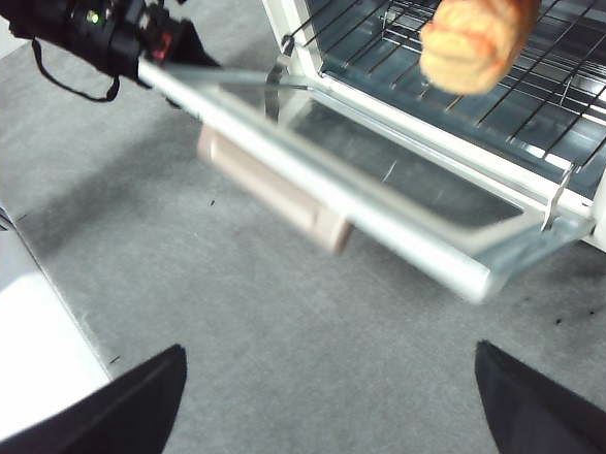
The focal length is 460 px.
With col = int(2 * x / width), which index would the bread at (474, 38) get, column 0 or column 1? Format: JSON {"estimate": "column 1"}
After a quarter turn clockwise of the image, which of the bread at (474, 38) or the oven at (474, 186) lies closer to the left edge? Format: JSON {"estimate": "the oven"}
